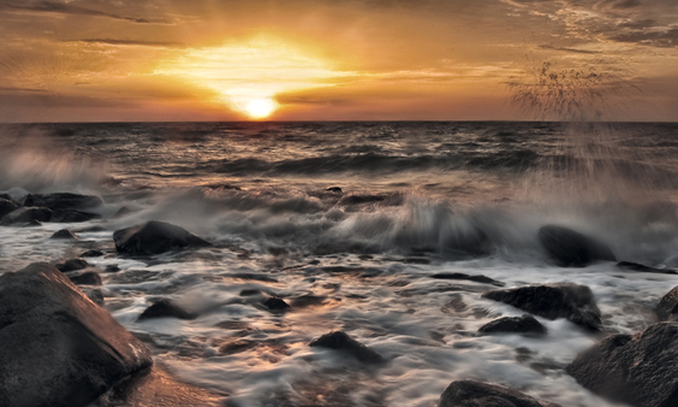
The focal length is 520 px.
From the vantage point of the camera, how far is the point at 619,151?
558 inches

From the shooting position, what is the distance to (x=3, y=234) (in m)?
9.38

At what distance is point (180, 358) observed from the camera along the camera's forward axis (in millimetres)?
4109

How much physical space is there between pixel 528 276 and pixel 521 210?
3.37m

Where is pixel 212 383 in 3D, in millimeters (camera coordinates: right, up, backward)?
(-868, -1237, -3679)

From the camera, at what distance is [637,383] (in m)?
3.29

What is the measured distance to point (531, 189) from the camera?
11840 millimetres

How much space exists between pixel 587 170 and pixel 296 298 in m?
8.39

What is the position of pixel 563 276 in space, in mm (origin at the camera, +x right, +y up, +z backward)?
(3060, -987, -6897)

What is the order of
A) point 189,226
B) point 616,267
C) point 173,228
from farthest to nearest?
point 189,226 > point 173,228 > point 616,267

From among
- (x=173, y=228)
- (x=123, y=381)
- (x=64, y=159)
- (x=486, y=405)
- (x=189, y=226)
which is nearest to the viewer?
(x=486, y=405)

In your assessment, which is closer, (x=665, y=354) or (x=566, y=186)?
(x=665, y=354)

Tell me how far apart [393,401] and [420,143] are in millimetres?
30958

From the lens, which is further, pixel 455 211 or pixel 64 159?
pixel 64 159

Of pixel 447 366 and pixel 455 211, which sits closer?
pixel 447 366

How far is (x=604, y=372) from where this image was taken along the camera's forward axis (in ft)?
11.6

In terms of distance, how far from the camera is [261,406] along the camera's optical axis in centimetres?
334

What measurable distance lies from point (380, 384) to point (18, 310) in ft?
7.83

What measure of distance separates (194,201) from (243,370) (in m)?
9.10

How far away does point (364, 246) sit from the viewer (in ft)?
29.8

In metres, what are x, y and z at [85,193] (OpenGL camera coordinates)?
(-7.04, 0.31, -14.87)

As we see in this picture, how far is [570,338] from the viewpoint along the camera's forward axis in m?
4.48

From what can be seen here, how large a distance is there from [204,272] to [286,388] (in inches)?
143
